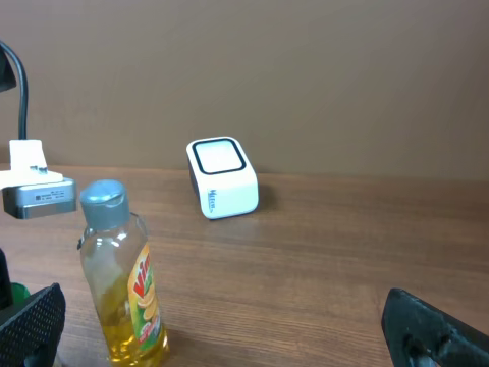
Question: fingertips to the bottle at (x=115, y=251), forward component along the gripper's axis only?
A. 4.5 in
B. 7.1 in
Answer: A.

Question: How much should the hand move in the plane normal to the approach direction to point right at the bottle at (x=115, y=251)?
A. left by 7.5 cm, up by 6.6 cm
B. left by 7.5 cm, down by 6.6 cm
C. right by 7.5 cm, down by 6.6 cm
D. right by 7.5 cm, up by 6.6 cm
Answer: B.

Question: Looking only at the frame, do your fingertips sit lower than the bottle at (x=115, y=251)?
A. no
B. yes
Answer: B.

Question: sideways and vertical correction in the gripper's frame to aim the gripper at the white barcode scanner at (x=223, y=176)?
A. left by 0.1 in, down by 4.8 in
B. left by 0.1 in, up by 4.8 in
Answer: A.

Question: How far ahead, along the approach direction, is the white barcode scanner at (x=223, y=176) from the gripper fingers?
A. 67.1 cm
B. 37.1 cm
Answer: B.

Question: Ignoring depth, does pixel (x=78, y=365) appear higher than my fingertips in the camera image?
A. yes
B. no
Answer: B.

